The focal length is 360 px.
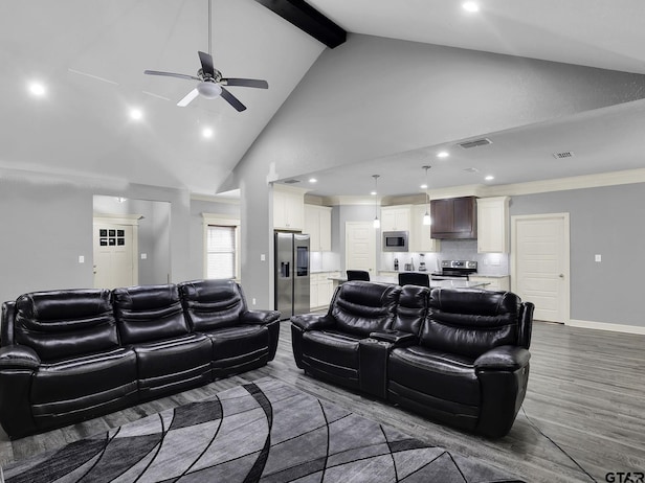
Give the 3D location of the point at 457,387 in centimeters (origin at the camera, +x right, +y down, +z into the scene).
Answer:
(101, 110, 270)

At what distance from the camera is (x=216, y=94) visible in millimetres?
3648

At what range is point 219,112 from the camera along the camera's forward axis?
602 cm

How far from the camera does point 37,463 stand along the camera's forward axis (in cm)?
236

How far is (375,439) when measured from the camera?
103 inches

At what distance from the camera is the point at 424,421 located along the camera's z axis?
2.91m

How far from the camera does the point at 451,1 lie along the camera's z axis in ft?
9.95

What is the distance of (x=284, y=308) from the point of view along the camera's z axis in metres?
6.94

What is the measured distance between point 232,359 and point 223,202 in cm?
567

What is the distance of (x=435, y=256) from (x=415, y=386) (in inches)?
230

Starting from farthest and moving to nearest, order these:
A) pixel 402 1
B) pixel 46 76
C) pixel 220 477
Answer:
pixel 46 76 → pixel 402 1 → pixel 220 477

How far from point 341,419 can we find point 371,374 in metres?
0.53

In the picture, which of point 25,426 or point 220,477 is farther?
point 25,426

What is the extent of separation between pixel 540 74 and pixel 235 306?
4187mm

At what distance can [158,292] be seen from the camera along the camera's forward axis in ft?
13.2

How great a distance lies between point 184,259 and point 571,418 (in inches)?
275

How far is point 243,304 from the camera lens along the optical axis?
4.65 meters

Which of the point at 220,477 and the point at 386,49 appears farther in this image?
the point at 386,49

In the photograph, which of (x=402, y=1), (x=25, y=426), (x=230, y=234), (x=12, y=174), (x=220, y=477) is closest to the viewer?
(x=220, y=477)

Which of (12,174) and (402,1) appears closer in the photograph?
(402,1)

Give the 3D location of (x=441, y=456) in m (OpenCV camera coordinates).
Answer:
(0.79, 1.44, 2.39)

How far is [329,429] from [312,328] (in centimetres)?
133

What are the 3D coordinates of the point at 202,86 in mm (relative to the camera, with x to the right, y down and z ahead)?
(-1172, -1520, 3542)
